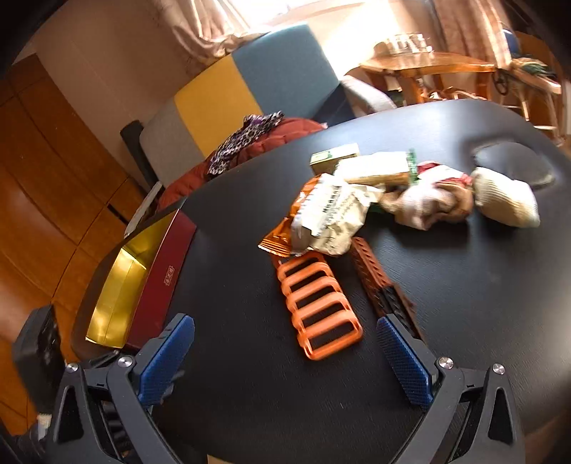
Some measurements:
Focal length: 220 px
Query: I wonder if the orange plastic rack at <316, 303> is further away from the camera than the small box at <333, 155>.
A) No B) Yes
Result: A
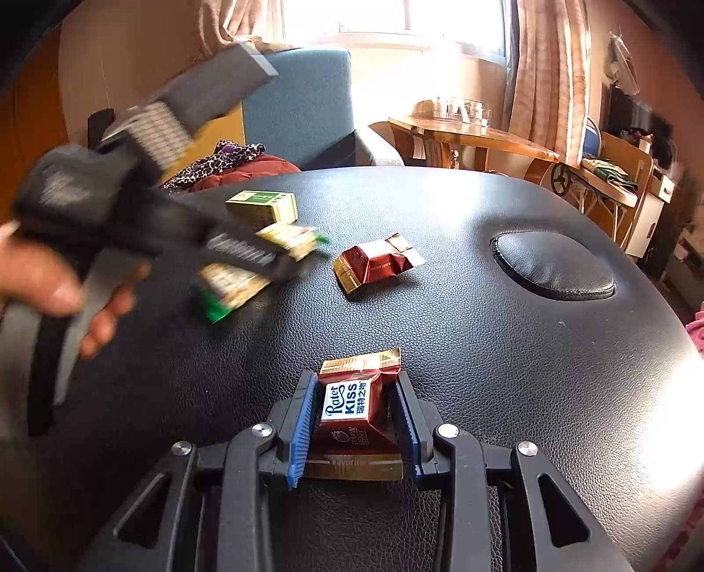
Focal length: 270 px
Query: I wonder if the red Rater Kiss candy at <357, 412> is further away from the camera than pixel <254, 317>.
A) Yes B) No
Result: B
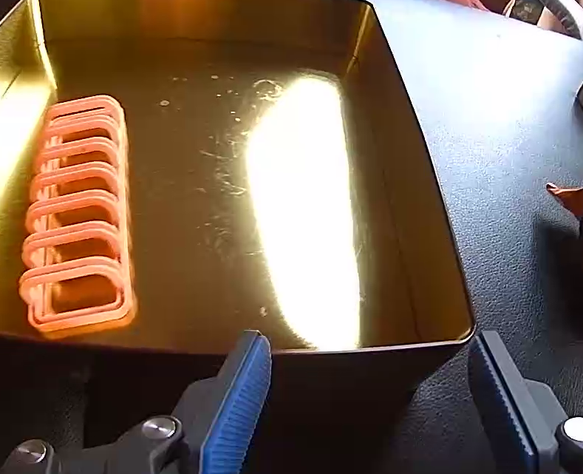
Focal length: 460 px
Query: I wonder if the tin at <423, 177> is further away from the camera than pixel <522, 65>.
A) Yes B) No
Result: B
